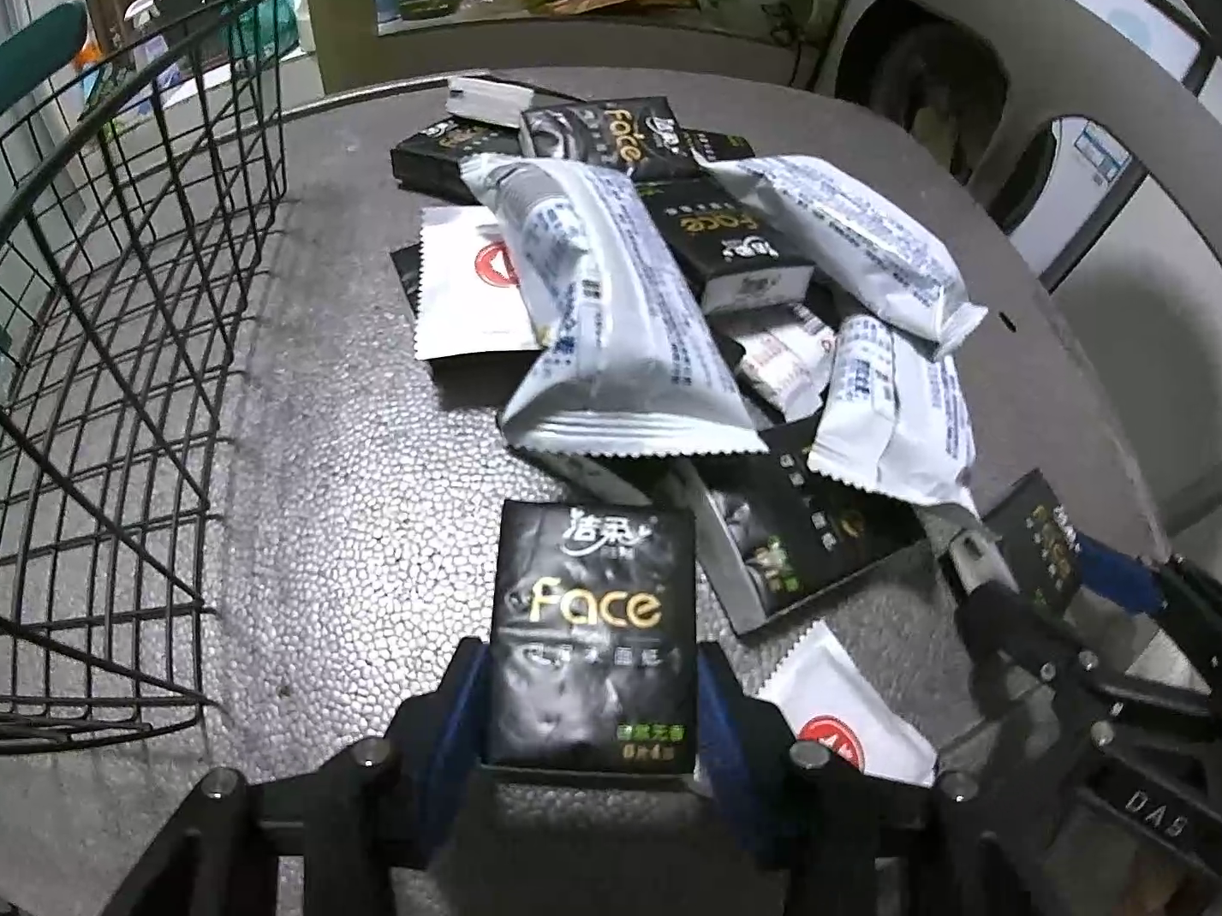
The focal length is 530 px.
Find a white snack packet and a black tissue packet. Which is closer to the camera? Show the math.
White snack packet: at (902, 274), depth ≈ 13.5 cm
Black tissue packet: at (593, 610), depth ≈ 11.2 cm
Compare the depths: 11.2 < 13.5
Closer to the camera: black tissue packet
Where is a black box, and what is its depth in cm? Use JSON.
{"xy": [736, 258], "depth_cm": 13.8}
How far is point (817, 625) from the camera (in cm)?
13.3
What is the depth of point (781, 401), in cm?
15.4
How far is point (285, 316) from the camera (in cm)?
16.5
